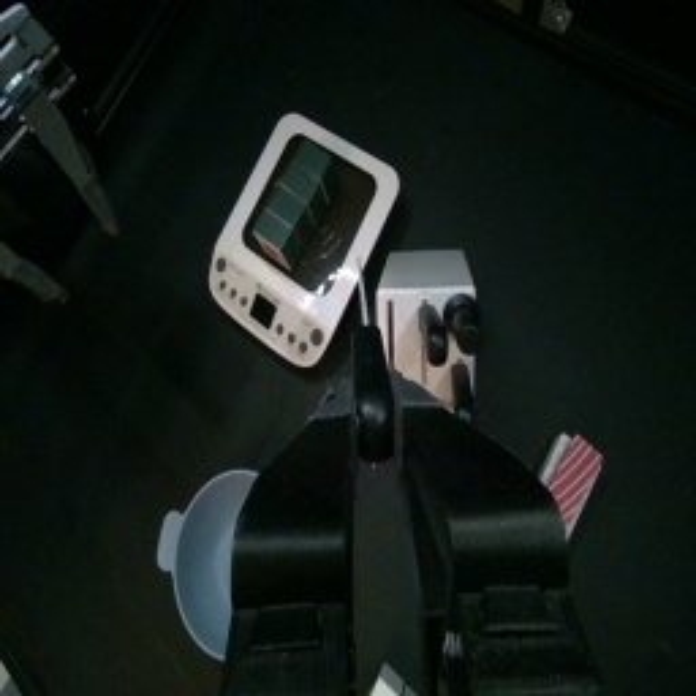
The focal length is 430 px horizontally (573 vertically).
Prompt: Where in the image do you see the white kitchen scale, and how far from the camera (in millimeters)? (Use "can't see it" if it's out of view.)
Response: 305,213, 351 millimeters

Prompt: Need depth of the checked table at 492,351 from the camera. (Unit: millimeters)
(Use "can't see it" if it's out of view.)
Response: can't see it

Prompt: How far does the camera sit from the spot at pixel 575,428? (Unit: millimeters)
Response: 335 millimeters.

